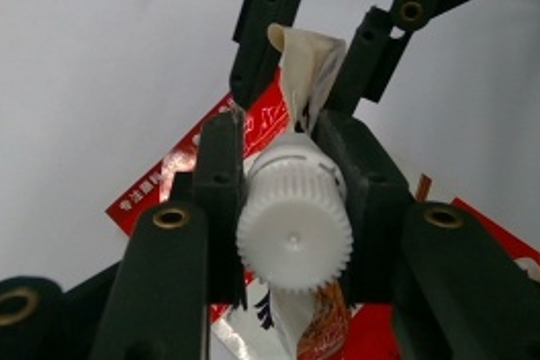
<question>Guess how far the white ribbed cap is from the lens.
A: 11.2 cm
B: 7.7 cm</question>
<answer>B</answer>
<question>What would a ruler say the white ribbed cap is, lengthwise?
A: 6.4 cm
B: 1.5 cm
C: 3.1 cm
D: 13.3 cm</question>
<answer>C</answer>
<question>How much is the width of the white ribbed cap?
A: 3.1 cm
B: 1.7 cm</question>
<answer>B</answer>
